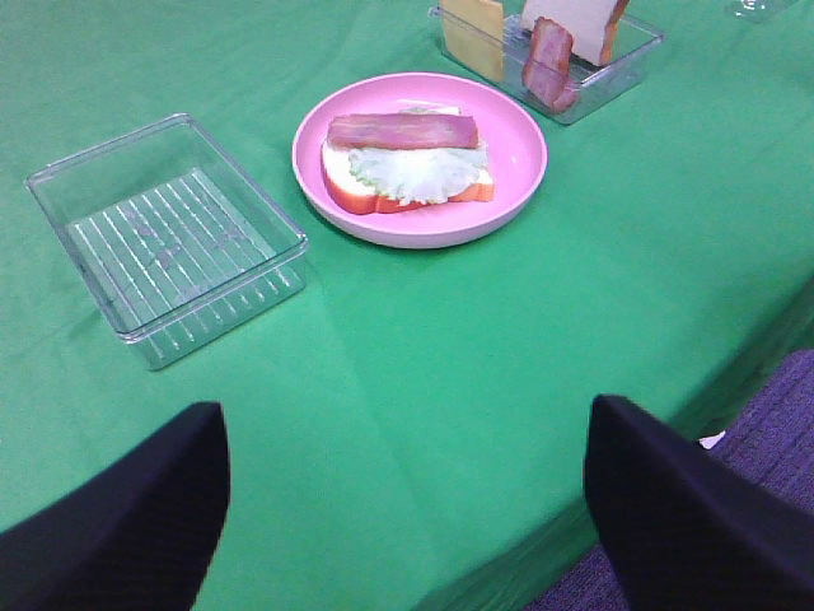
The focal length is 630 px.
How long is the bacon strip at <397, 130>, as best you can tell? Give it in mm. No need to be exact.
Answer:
126
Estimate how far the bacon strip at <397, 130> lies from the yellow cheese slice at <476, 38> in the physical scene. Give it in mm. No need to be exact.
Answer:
155
